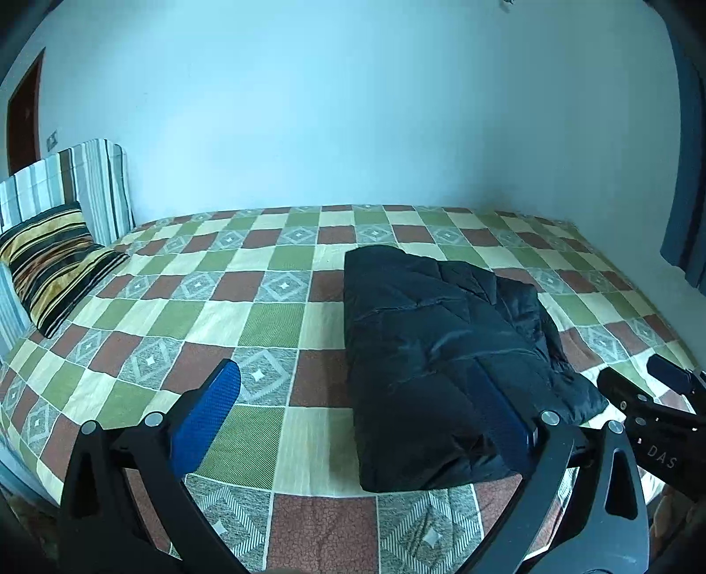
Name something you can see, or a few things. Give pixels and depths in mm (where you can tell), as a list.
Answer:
- checkered bedspread (265, 283): 522 mm
- striped pillow (53, 265)
- striped headboard (97, 186)
- black padded jacket (441, 349): 250 mm

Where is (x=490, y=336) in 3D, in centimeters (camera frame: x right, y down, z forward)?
(14.5, 5.3, 25.9)

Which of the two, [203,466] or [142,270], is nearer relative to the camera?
[203,466]

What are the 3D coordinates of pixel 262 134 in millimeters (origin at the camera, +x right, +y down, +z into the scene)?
(-302, -507, 773)

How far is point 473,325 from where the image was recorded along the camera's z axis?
10.85 inches

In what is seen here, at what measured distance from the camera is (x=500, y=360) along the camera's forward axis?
23.1 cm

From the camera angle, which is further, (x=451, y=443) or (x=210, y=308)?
(x=210, y=308)

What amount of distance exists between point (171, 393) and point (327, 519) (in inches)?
10.29

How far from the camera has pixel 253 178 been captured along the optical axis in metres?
0.850

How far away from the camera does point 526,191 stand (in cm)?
84.5

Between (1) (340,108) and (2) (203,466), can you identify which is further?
(1) (340,108)

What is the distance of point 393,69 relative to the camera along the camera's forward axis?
657mm

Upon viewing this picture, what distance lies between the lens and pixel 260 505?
0.185 m

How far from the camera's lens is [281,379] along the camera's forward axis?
0.335 meters

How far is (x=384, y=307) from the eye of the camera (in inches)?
12.60

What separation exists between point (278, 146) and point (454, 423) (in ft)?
2.961

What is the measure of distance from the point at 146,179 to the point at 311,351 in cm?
105.6

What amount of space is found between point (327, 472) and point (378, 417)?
8.9 cm
